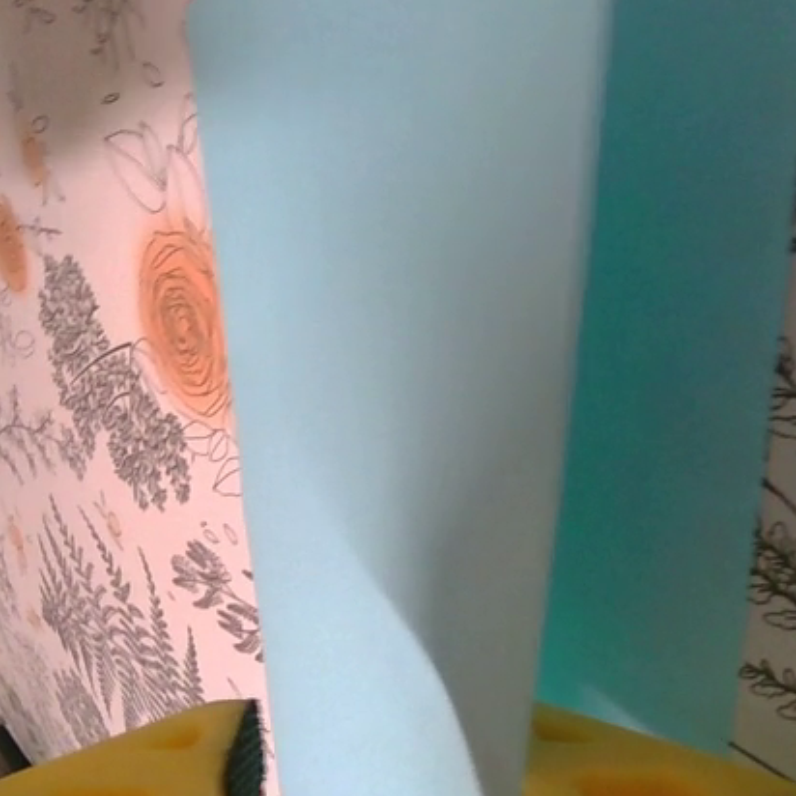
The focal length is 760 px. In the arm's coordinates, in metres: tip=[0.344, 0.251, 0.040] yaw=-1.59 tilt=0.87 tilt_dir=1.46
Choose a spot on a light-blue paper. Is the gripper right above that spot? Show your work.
Light-blue paper: at (400, 130)
Where the gripper would land: (510, 642)
Gap right in the picture ≈ -0.018 m
Gap up in the picture ≈ 0.070 m
Picture right, in the arm's axes = (cos(yaw), sin(yaw)) = (cos(-1.59), sin(-1.59)) = (-0.019, -1.000)
Picture up, in the arm's axes = (-sin(yaw), cos(yaw)) = (1.000, -0.019)
Move = gap right × picture right + gap up × picture up = -0.018 × (-0.019, -1.000) + 0.070 × (1.000, -0.019) = (0.070, 0.017) m
Goal = tip + move = (0.344, 0.251) + (0.070, 0.017) = (0.414, 0.268) m
Length of the move = √(0.070² + 0.017²) = 0.072 m
Lined up (within 0.02 m)? 0.072 ≥ 0.02, so no
